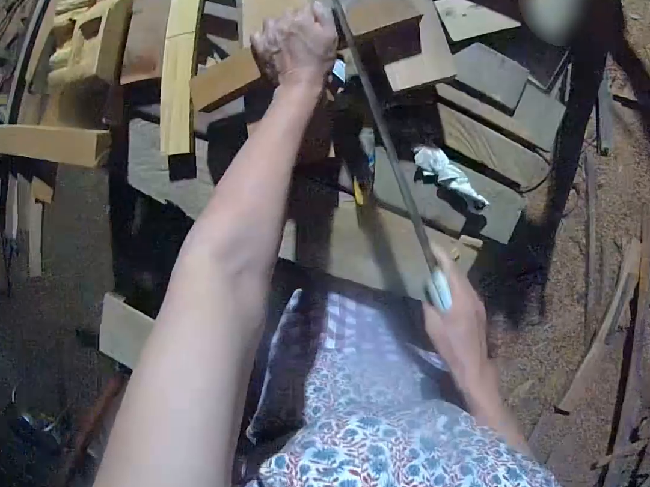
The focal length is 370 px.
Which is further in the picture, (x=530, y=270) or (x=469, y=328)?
(x=530, y=270)

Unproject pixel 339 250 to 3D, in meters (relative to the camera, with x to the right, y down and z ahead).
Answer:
(0.021, 0.010, 0.520)

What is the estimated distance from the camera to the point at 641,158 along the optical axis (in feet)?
3.290

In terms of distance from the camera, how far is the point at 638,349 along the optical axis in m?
1.057

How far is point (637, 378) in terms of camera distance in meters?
1.048

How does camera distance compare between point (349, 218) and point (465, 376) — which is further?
point (349, 218)

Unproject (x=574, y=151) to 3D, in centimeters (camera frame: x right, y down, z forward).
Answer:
(83.1, -32.9, 102.8)

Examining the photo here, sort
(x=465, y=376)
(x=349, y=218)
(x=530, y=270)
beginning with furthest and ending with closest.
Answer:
(x=530, y=270), (x=349, y=218), (x=465, y=376)

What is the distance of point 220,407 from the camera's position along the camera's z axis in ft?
0.545

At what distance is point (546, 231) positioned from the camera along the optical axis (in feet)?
3.597

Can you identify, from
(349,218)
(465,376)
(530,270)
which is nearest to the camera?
(465,376)

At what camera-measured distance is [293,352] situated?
49.1cm

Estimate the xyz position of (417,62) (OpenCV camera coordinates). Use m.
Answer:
(0.095, -0.208, 0.378)

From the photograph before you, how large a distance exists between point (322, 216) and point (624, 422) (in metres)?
1.537

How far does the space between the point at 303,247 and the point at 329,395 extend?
22.8 centimetres

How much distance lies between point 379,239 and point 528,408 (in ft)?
3.845

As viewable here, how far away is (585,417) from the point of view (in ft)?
3.687

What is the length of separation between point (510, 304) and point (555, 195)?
418 mm

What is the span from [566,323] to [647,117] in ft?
2.992

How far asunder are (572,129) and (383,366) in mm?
1106

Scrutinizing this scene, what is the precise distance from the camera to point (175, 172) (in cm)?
51.2

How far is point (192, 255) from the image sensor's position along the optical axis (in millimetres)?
232
